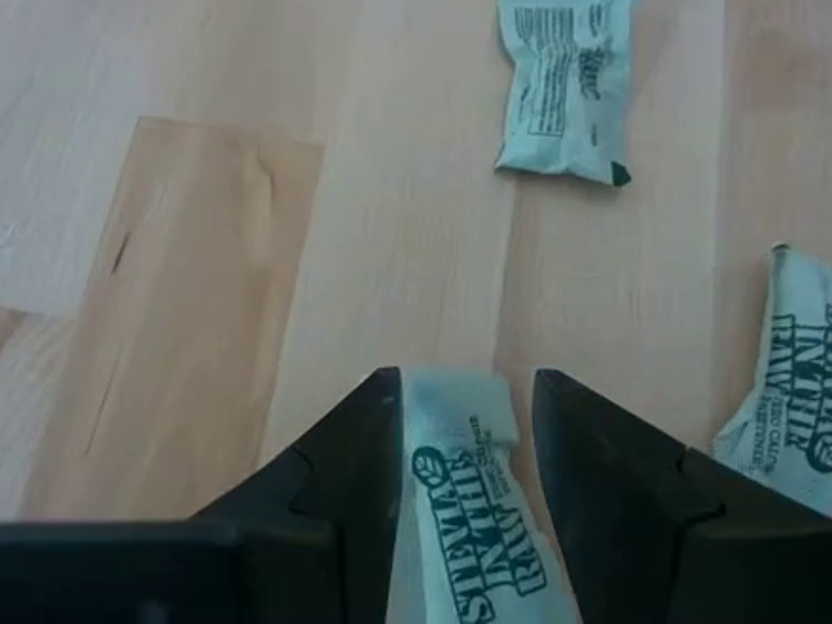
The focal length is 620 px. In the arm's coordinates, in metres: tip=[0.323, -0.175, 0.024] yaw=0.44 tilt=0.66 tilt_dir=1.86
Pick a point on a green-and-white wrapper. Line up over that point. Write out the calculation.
Green-and-white wrapper: pixel (470, 522)
Where the gripper would land: (459, 403)
Gap right in the image ≈ 0.001 m
Gap up in the image ≈ -0.023 m
Image right, in the arm's axes = (cos(yaw), sin(yaw)) = (cos(0.44), sin(0.44)) = (0.905, 0.426)
Image up, in the arm's axes = (-sin(yaw), cos(yaw)) = (-0.426, 0.905)
Move = gap right · image right + gap up · image up = 0.001 · (0.905, 0.426) + (-0.023) · (-0.426, 0.905) = (0.011, -0.020) m
New position = tip + move = (0.323, -0.175) + (0.011, -0.020) = (0.334, -0.195) m
Distance to move = √(0.011² + (-0.020)²) = 0.023 m
Already lined up (within 0.02 m)? 0.023 ≥ 0.02, so no
